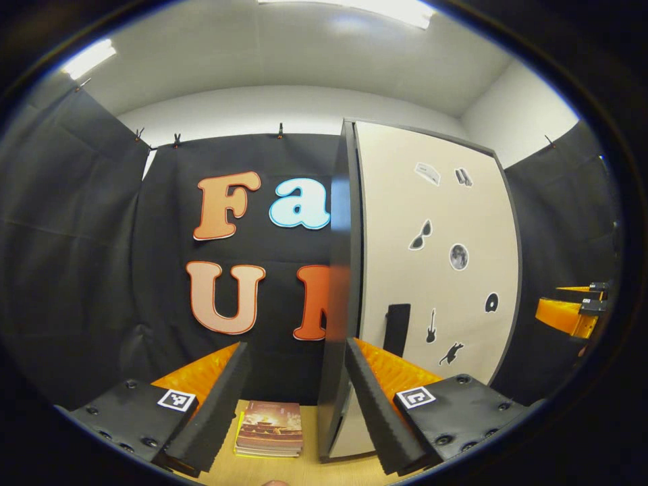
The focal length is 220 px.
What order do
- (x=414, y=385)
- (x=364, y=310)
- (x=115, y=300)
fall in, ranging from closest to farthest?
(x=414, y=385) < (x=364, y=310) < (x=115, y=300)

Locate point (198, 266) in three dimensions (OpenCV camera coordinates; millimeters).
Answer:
(-488, 105, 740)

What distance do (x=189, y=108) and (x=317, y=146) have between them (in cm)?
122.5

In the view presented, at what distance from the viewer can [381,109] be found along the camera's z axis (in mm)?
1528

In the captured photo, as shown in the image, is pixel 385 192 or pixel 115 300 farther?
pixel 115 300

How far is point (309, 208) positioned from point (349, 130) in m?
0.497

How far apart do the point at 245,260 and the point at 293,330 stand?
346 millimetres

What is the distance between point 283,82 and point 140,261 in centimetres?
202.8

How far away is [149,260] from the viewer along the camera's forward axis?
0.680 metres

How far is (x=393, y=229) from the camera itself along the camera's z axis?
0.310 metres

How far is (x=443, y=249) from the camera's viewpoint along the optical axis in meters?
0.310

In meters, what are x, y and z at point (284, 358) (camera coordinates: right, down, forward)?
(-0.134, 0.496, 0.695)

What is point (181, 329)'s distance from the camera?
0.704 meters

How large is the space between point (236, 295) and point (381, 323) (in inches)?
24.34

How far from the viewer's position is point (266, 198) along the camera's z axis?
83.9 cm

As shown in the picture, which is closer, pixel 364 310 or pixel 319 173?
pixel 364 310

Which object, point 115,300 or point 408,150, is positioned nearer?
point 408,150

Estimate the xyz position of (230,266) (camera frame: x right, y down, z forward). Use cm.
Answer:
(-35.3, 10.4, 75.8)

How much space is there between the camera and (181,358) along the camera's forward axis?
687mm

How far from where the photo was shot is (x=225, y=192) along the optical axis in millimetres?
825

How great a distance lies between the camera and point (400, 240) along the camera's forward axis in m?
0.308

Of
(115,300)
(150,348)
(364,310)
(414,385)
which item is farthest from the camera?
(150,348)

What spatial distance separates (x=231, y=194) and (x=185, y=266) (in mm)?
393
